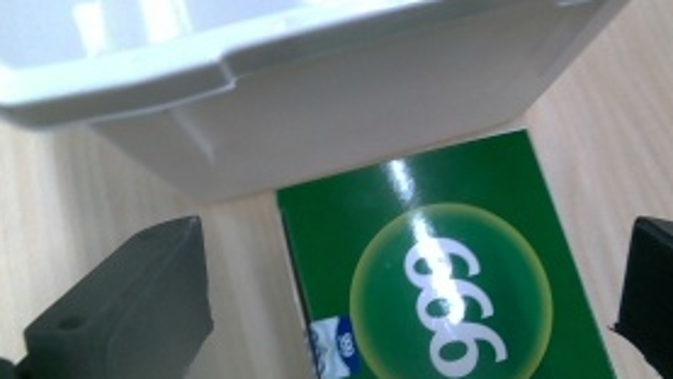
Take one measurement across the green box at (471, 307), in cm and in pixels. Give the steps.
True span ≈ 7.4 cm
Edge pixels: (314, 352), (578, 277)
Span in pixels = √((578 - 314)² + (352 - 277)²) = 274 px
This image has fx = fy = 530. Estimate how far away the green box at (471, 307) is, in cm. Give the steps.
Depth = focal length · true span / span in pixels = 530 · 7.4 / 274 = 14.3 cm
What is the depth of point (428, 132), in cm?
20.3
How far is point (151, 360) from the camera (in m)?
0.075
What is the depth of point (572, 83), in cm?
24.0
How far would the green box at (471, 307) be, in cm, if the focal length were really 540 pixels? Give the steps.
Depth = focal length · true span / span in pixels = 540 · 7.4 / 274 = 14.6 cm
